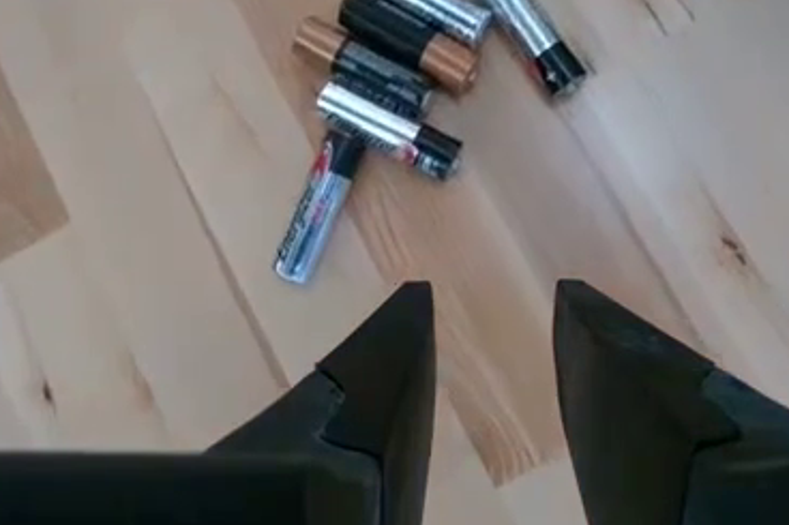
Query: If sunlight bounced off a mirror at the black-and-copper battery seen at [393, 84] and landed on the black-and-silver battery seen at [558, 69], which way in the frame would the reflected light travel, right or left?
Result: Right
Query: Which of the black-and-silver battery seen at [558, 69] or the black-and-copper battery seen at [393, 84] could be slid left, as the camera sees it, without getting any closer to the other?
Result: The black-and-copper battery
